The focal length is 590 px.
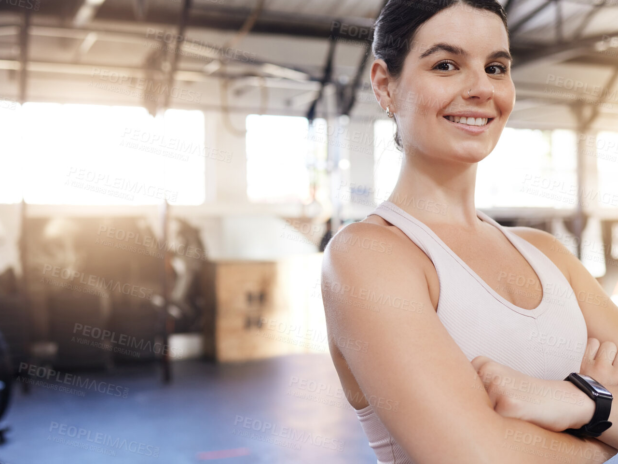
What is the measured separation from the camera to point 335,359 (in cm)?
106

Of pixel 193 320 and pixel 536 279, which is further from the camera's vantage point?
pixel 193 320

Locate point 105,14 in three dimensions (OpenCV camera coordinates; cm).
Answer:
(-216, -231, 649)

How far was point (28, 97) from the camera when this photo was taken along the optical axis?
24.0 feet

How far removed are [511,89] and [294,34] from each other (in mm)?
6186

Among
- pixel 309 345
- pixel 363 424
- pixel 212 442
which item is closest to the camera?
pixel 363 424

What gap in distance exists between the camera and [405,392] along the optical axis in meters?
0.85

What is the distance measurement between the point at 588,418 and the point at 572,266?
418mm

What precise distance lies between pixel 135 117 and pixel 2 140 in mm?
1545

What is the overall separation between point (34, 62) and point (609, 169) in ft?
30.3

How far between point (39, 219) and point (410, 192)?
707 centimetres

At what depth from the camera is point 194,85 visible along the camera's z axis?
7976 millimetres

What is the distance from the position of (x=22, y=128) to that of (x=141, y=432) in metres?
3.13

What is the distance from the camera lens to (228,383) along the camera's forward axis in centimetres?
614

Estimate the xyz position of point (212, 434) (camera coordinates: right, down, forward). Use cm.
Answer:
(-73, 154, 453)

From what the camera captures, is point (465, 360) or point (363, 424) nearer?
point (465, 360)

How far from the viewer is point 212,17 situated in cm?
663

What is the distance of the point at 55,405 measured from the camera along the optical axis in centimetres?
544

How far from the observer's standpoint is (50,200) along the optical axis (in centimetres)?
745

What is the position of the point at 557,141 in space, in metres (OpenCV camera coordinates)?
(4.42, -1.61, 10.41)

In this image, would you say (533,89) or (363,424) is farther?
(533,89)

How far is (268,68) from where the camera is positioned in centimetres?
671

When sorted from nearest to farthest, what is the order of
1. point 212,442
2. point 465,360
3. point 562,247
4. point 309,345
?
point 465,360, point 562,247, point 212,442, point 309,345
